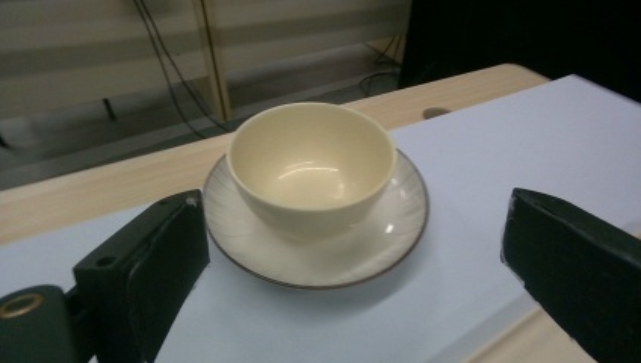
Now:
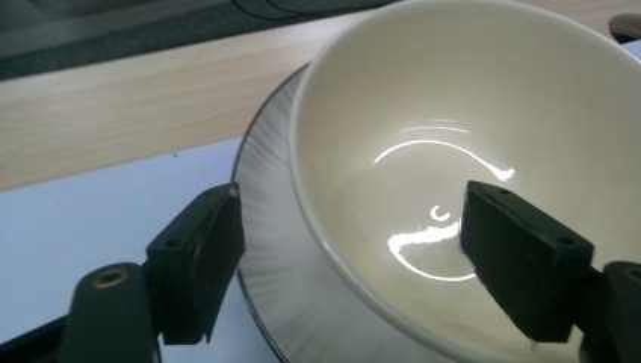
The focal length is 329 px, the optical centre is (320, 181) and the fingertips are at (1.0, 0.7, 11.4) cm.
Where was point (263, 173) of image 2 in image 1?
[220, 194]
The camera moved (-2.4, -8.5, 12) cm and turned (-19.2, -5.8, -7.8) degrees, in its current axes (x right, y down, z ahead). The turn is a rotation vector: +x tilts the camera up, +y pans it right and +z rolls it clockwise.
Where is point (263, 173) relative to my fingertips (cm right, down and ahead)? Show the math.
Match in image 1: (220, 194)
Lens distortion: small
With the camera's turn undone = (220, 194) rotated by (19.2, 5.8, 7.8) degrees = (258, 70)
Disparity in y = 70 - 173 = -103 px
Pixels from centre = 70 - 181 = -111 px
Depth = (focal length * move down - pixels from centre * move ahead) / disparity = (329 * (-8.5) - (-111) * 12) / (-103) = (-2796.5 - (-1332)) / (-103) = -1464.5 / (-103) = 14.2 cm
Right of the camera = (x - centre x) * depth / focal length = (263 - 320) * 14.2 / 329 = -2.5 cm
Down from the camera = (y - centre y) * depth / focal length = (173 - 181) * 14.2 / 329 = -0.3 cm
Offset = (right, down, depth) - fingertips = (-2.5, -0.3, 14.2) - (1.0, 0.7, 11.4) = (-3.5, -1.0, 2.8) cm
Between the fingers? no
